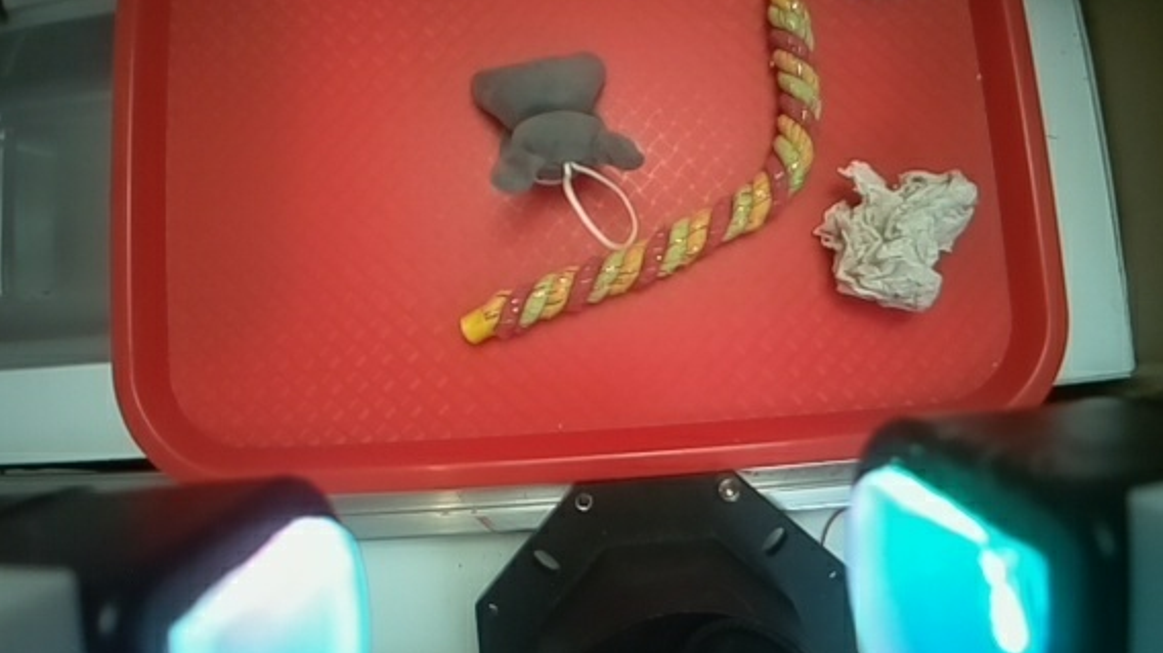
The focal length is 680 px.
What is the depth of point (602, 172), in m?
0.294
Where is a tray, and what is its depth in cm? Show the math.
Location: (146, 191)
Endpoints: (113, 172), (1036, 113)
Size in the image = sqrt((1036 - 113)^2 + (172 - 113)^2) = 925 px
Real size: about 40.2 cm
Depth = focal length * real size / size in the image = 680 * 40.2 / 925 = 29.6 cm
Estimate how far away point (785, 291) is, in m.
0.293
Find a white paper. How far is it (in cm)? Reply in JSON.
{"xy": [897, 238], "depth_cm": 26.6}
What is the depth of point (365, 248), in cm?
29.1
